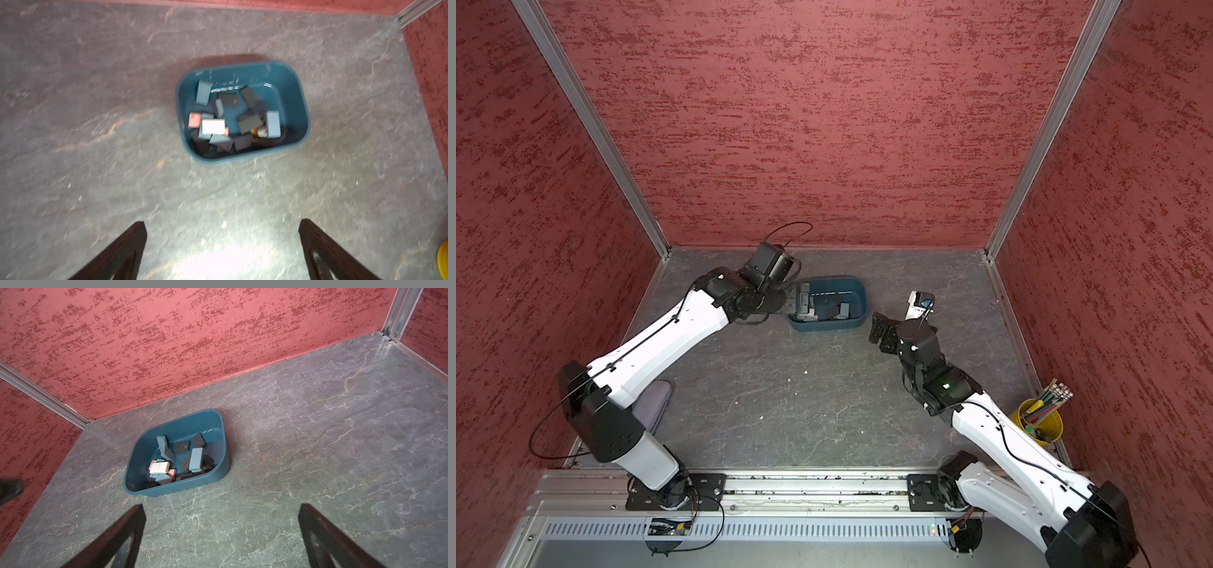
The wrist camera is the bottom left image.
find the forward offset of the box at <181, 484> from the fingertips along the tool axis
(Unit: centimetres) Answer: around 16 centimetres
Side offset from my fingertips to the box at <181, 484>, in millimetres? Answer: left: 78 millimetres
